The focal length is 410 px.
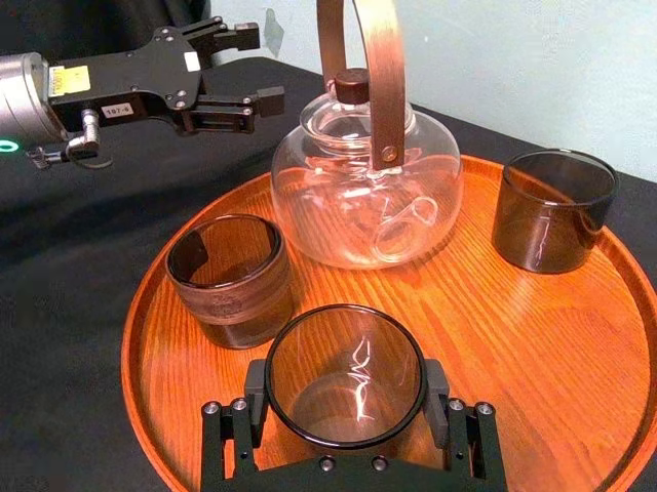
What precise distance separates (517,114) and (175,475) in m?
0.43

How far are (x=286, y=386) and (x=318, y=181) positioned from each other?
5.30 inches

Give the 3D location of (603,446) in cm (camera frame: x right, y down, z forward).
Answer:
(12.8, 9.1, 18.8)

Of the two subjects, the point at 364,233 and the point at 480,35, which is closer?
the point at 364,233

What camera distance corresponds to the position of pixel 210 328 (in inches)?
9.56

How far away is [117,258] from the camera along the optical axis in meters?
0.35

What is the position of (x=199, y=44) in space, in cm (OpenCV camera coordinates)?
(-10.2, -16.1, 31.1)

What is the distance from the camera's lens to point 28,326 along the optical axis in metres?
0.30

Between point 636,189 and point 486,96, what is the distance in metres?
0.18

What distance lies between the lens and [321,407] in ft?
0.63

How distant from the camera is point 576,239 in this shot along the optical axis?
0.826ft

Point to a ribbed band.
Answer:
(232, 299)

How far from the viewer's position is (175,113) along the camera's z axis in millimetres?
265

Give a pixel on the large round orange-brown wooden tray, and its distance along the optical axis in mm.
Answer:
(535, 337), 236 mm

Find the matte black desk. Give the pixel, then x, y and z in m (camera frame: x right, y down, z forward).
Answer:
(72, 288), at (-0.211, 0.030, 0.328)

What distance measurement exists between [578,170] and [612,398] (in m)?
0.15

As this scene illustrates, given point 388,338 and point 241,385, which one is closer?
point 388,338

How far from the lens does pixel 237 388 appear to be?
0.24m

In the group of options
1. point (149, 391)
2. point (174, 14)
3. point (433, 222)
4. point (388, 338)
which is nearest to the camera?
point (388, 338)

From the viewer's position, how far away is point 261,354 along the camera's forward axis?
0.25m

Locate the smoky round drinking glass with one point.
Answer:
(344,355)
